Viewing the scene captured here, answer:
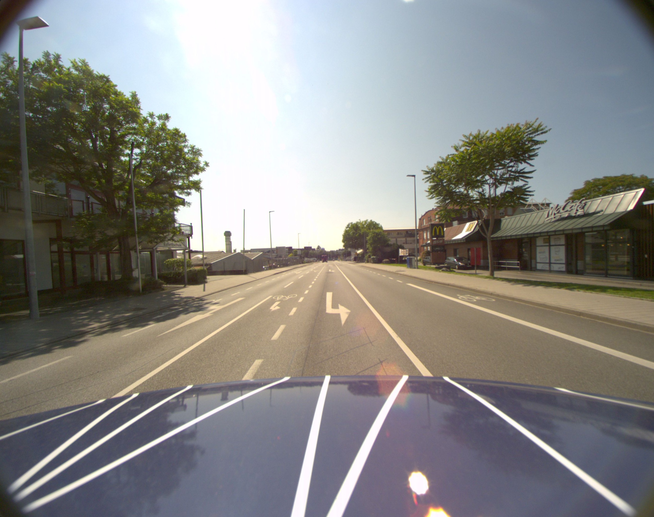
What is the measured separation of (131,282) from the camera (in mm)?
12159

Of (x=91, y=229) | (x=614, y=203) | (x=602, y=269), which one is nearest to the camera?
(x=91, y=229)

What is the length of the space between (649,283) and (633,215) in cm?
404

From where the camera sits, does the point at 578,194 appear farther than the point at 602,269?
Yes

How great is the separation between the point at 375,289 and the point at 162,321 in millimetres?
8724

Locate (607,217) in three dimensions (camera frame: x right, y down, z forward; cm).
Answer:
(1739, -269, 1430)

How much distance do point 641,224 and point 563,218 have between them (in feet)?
14.5

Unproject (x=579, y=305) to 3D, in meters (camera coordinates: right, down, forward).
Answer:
(7.13, 1.25, 6.51)

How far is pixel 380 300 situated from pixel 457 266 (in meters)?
21.3

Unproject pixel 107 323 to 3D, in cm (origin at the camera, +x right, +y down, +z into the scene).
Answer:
(-683, 193, 712)

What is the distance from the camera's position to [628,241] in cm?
1386

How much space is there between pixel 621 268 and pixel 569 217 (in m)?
4.64

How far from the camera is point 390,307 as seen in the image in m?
7.39

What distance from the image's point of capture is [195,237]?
22.9 m

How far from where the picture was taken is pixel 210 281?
62.6ft

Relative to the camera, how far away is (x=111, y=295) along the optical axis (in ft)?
39.1

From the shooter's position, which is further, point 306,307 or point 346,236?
point 346,236

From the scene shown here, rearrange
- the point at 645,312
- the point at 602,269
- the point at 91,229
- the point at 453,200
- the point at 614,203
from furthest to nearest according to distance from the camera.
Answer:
the point at 602,269 → the point at 614,203 → the point at 453,200 → the point at 91,229 → the point at 645,312

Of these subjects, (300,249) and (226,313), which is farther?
(300,249)

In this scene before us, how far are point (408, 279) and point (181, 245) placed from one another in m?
15.5

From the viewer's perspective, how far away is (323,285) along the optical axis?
13356mm

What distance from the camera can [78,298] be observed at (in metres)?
11.8

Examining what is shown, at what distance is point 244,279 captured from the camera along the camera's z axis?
2093 centimetres
